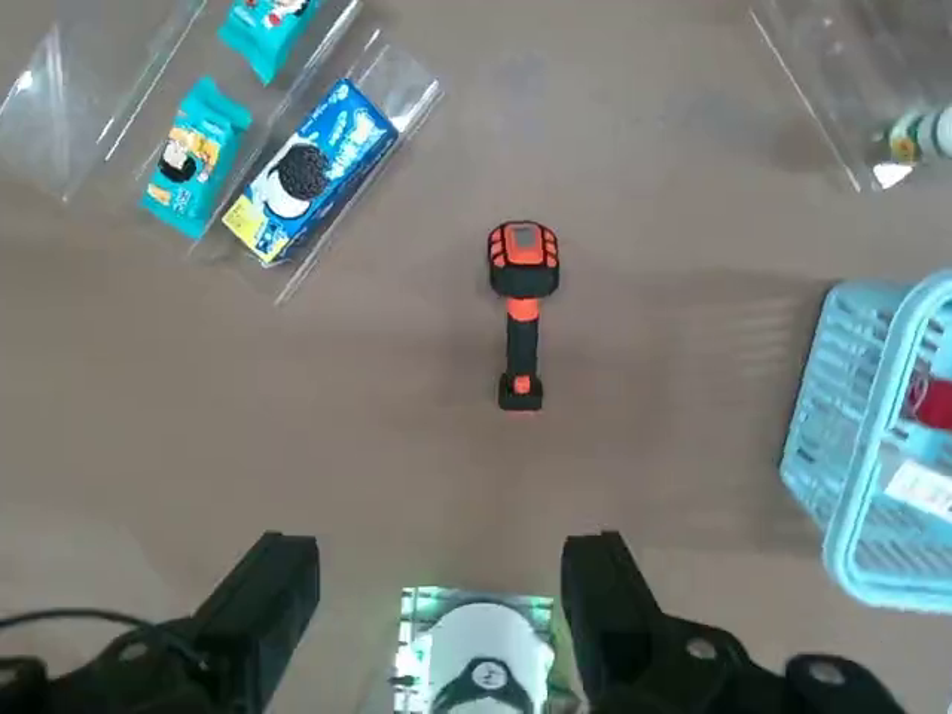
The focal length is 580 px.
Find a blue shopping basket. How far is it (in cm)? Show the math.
Pixel: (884, 333)
Edges: (866, 281), (866, 603)
Span in the image = 603 − 281 = 322 px
Physical span ≈ 31.4 cm
Distance = focal length × physical span ÷ span in the image = 580 × 31.4 ÷ 322 = 56.6 cm
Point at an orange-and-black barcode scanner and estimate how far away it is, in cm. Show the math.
Pixel: (524, 246)
Edges: (523, 222), (523, 409)
Span in the image = 409 − 222 = 187 px
Physical span ≈ 19.5 cm
Distance = focal length × physical span ÷ span in the image = 580 × 19.5 ÷ 187 = 60.5 cm
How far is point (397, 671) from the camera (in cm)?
78.5
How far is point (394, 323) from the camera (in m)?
0.656
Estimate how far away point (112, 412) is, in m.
0.688
